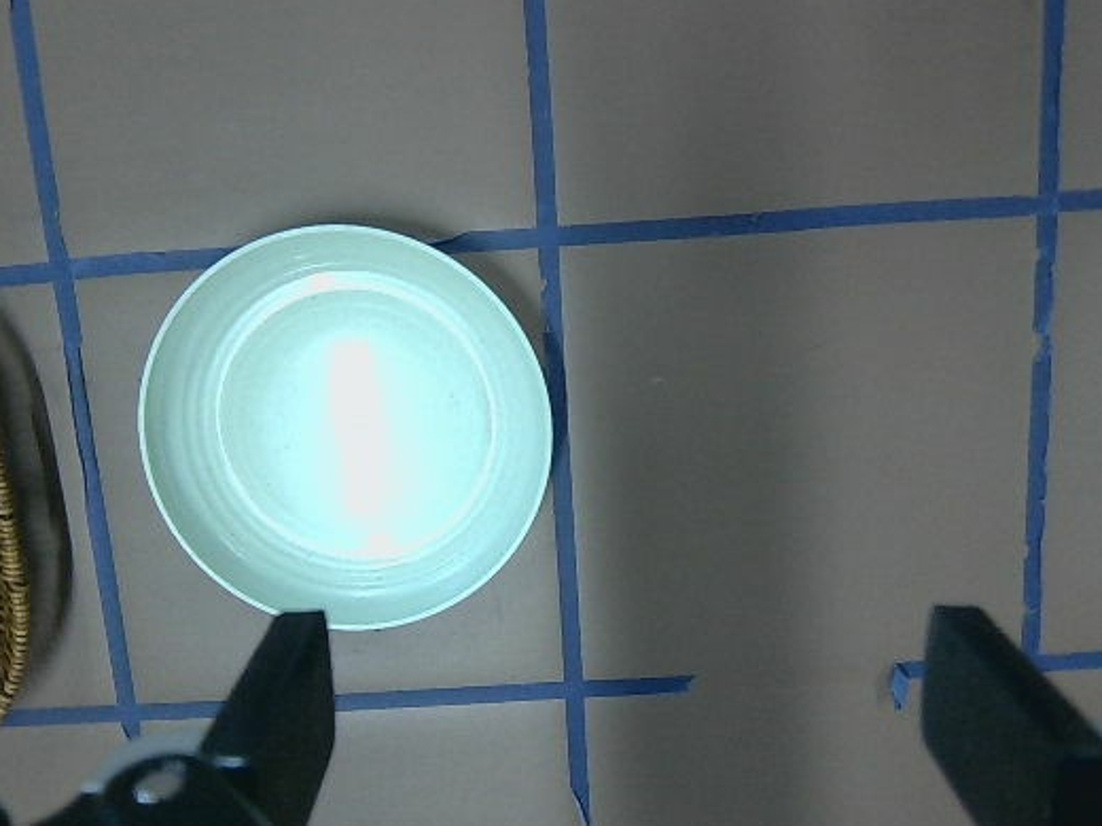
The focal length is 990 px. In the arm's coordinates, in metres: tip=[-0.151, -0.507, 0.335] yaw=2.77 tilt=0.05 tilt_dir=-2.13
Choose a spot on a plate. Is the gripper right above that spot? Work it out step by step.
Plate: pixel (348, 418)
Spot straight below the gripper: (589, 364)
Error right in the picture ≈ -0.119 m
Error up in the picture ≈ -0.024 m
Picture right, in the arm's axes = (cos(yaw), sin(yaw)) = (cos(2.77), sin(2.77)) = (-0.932, 0.363)
Picture up, in the arm's axes = (-sin(yaw), cos(yaw)) = (-0.363, -0.932)
Move = error right * picture right + error up * picture up = -0.119 * (-0.932, 0.363) + (-0.024) * (-0.363, -0.932) = (0.120, -0.021) m
Target = tip + move = (-0.151, -0.507) + (0.120, -0.021) = (-0.031, -0.528) m
Length of the move = sqrt(0.120^2 + (-0.021)^2) = 0.122 m
Lined up (within 0.02 m)? 0.122 >= 0.02, so no
